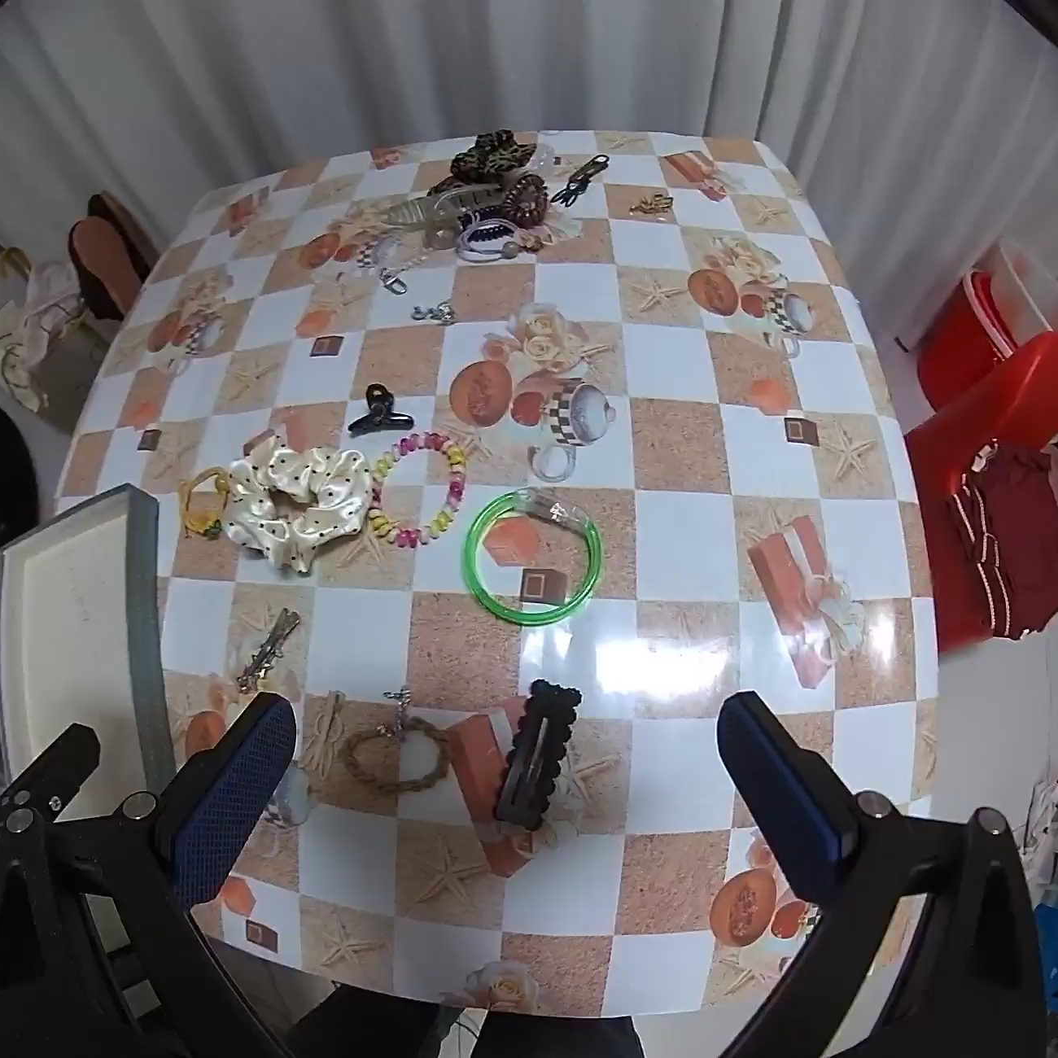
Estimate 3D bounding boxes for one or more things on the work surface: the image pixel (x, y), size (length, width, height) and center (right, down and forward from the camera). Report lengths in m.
- white satin scrunchie: [336, 485]; [0.085, 0.077, 0.046]; [-0.140, -0.015, 0.280] m
- black claw clip: [381, 416]; [0.042, 0.030, 0.018]; [-0.096, -0.079, 0.315] m

